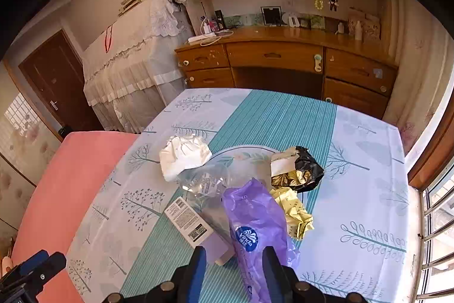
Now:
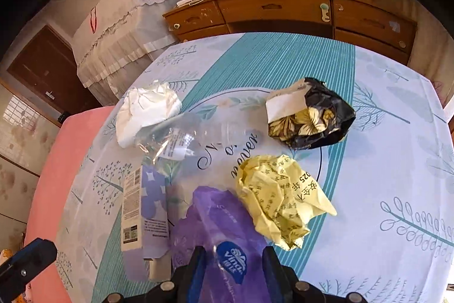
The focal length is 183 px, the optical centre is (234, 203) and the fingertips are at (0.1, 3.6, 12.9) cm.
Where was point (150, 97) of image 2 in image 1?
[189, 146]
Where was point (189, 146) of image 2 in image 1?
[217, 187]
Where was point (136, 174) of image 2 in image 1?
[177, 203]
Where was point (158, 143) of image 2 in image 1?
[195, 183]
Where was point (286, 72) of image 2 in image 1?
[283, 133]
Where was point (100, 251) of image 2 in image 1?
[131, 260]
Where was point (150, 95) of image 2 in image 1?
[189, 144]
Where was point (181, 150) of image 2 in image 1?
[213, 190]
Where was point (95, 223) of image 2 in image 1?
[124, 237]
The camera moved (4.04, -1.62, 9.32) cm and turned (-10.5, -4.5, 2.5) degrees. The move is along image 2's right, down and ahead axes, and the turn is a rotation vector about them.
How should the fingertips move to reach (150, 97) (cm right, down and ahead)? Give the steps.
Same point in image 1: (189, 146)
Lens distortion: too large to triangulate
Depth by eye ≈ 16.4 cm
Right of the camera ≈ -9.3 cm
Down from the camera ≈ -11.8 cm
From the fingertips = (right, down, depth) - fingertips = (-9.3, -11.8, 16.4) - (0.1, 3.6, 12.9) = (-9.4, -15.4, 3.5) cm
Between the fingers? no
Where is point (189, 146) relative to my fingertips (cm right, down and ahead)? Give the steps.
Same point in image 1: (217, 187)
Lens distortion: small
Without the rotation = (217, 187) rotated by (10.5, 4.5, -2.5) degrees = (230, 153)
Parallax in x = 230 - 189 = 41 px
Pixels from centre = 230 - 234 = -4 px
Depth = (focal length · move right - pixels from centre · move ahead) / parallax = (183 · 4.04 - (-4) · 9.32) / 41 = (739.32 - (-37.28)) / 41 = 776.6 / 41 = 18.9 cm
Right of the camera ≈ -4.9 cm
Down from the camera ≈ -6.2 cm
From the fingertips = (right, down, depth) - fingertips = (-4.9, -6.2, 18.9) - (0.1, 3.6, 12.9) = (-5.0, -9.8, 6.0) cm
Between the fingers? no
